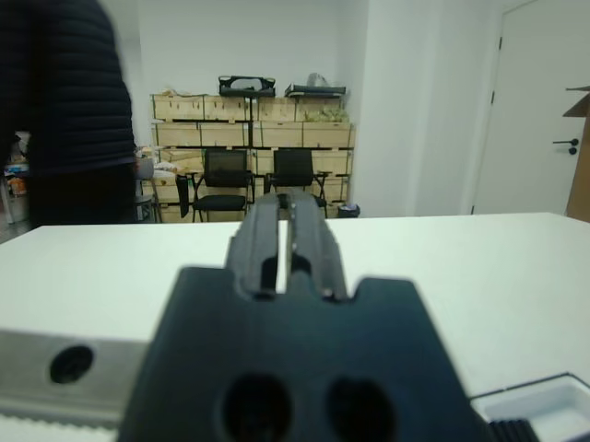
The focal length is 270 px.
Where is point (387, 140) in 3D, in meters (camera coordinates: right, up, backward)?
(1.147, 0.890, -2.929)

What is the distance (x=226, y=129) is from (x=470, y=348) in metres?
3.26

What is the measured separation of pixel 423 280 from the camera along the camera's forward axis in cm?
40.4

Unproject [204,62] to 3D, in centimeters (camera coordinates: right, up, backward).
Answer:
(-90.6, 189.4, -319.0)

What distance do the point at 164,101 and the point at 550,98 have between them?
3575 mm

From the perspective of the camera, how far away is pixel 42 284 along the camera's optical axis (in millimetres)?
388

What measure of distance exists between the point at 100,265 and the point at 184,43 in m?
3.52

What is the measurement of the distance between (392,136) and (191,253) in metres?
2.94

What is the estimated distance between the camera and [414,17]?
2556mm

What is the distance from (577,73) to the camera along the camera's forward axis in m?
1.81

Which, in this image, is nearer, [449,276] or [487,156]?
[449,276]

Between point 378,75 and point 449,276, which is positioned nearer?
point 449,276

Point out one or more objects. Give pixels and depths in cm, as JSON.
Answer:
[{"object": "box", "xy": [539, 414], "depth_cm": 19.5}]

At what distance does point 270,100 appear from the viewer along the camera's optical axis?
10.456 ft

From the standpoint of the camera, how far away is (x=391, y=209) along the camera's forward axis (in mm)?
3154

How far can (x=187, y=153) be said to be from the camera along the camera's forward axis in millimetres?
3133

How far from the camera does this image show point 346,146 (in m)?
3.28
